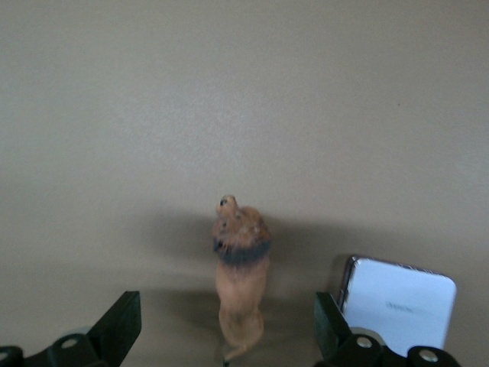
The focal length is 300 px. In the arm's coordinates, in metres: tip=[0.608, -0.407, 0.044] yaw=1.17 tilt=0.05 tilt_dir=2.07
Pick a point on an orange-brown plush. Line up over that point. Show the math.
Orange-brown plush: at (241, 236)
Where the gripper would land: (228, 294)
Error right in the picture ~ 0.009 m
Error up in the picture ~ 0.038 m
Picture right, in the arm's axes = (cos(yaw), sin(yaw)) = (cos(1.17), sin(1.17)) = (0.390, 0.921)
Picture up, in the arm's axes = (-sin(yaw), cos(yaw)) = (-0.921, 0.390)
Move = error right * picture right + error up * picture up = 0.009 * (0.390, 0.921) + 0.038 * (-0.921, 0.390) = (-0.031, 0.023) m
New position = tip + move = (0.608, -0.407) + (-0.031, 0.023) = (0.577, -0.384) m
Distance to move = sqrt((-0.031)**2 + 0.023**2) = 0.039 m
Lined up before the move (within 0.02 m)? 0.039 >= 0.02, so no
